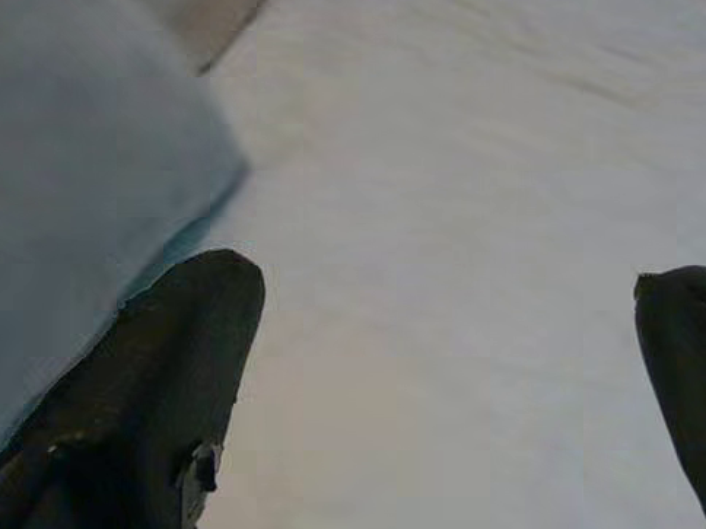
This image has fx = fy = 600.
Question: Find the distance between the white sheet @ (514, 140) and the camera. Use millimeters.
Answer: Around 551 mm.

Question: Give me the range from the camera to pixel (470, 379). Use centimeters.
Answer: Close to 34.3 cm.

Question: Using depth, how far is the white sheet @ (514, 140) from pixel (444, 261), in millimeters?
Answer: Approximately 193 mm.

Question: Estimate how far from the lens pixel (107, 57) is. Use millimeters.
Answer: Somewhere near 387 mm.

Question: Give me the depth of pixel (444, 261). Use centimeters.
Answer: That's 42.3 cm.

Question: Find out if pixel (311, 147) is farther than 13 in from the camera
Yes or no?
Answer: yes

